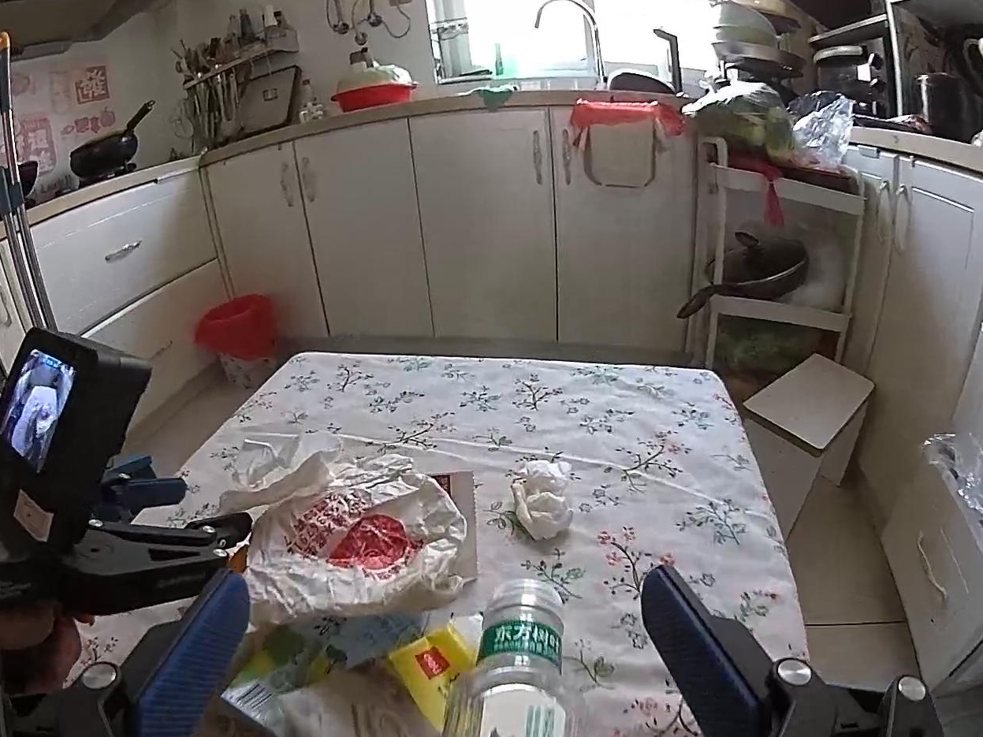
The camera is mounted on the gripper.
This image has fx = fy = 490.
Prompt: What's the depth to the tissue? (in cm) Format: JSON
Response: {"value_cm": 31.4}

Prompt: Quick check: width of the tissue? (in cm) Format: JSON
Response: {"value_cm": 3.5}

